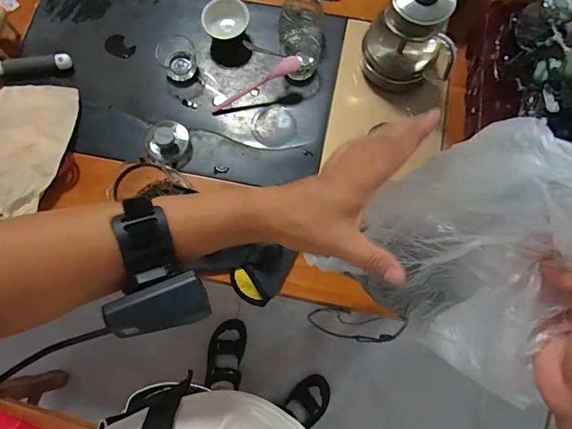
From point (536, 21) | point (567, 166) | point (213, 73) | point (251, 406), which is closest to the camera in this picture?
point (567, 166)

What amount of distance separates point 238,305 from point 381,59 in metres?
0.908

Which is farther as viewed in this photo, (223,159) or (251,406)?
(223,159)

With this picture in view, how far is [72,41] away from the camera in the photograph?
30.17 inches

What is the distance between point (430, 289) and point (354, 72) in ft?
1.589

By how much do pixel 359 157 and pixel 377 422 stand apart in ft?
4.109

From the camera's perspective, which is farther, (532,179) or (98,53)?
(98,53)

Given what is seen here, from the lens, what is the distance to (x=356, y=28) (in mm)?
774

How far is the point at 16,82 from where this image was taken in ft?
2.373

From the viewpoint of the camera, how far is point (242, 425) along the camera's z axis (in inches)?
13.80

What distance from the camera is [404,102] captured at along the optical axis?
0.760 m

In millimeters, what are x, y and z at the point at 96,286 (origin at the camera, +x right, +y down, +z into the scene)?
(-144, 55, 299)

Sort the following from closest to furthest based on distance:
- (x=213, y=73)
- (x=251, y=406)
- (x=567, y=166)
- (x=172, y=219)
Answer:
(x=567, y=166)
(x=172, y=219)
(x=251, y=406)
(x=213, y=73)

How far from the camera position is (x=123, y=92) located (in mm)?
753

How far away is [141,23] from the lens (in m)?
0.768

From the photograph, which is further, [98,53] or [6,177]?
[98,53]

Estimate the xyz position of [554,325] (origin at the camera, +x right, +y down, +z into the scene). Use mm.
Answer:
(184, 77, 284)

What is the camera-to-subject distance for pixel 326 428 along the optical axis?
1.284m

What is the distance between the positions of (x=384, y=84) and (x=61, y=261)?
64.2cm

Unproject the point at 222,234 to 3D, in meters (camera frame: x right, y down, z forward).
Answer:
(-0.048, 0.015, 0.298)

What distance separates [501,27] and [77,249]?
712 millimetres

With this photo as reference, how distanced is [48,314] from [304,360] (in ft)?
3.732

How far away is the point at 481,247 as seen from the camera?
300 millimetres
